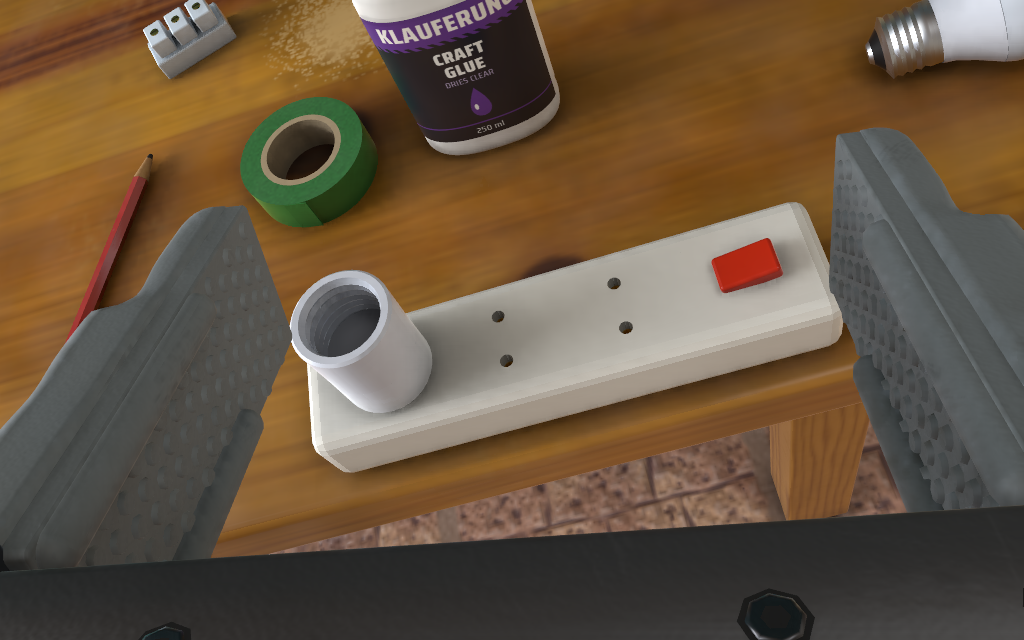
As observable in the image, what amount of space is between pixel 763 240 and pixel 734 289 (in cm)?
2.0

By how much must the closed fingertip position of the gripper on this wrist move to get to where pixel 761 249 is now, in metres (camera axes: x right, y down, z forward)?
(0.083, -0.012, 0.165)

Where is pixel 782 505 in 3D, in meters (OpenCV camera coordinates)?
(0.314, 0.215, 1.049)

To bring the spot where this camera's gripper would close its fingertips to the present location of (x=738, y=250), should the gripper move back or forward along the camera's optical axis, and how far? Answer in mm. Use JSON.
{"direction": "forward", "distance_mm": 168}

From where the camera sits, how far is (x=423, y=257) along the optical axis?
40.1cm

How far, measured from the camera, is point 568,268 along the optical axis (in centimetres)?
34.3

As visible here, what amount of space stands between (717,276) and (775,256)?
21 millimetres

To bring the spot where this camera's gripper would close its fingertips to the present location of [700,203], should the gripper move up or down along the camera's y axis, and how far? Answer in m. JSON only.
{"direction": "up", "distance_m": 0.036}

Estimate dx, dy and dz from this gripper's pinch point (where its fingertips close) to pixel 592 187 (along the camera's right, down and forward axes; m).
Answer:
(0.030, -0.045, 0.242)

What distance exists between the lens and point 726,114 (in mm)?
394

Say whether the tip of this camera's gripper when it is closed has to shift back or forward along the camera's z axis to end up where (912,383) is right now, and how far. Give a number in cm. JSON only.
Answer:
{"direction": "back", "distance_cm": 4.2}

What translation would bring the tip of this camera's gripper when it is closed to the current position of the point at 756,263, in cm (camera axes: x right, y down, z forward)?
(8.1, -0.7, 16.3)

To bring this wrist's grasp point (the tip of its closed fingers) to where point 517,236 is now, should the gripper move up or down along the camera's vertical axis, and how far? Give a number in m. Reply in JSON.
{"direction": "up", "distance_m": 0.023}

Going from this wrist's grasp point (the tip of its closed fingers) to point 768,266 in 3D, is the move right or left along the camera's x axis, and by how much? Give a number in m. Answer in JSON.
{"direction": "right", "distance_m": 0.084}

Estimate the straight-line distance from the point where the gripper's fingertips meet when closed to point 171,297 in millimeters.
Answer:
59

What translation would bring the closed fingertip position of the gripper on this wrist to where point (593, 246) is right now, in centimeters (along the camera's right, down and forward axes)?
(3.0, -1.8, 22.8)

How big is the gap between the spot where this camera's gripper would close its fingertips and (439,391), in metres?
0.19

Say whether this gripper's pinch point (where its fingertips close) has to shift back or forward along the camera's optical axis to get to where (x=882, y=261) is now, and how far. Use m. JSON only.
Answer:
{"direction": "back", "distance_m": 0.042}

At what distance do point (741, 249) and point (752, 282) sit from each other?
1.3 centimetres

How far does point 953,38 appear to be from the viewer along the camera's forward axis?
35.4 cm
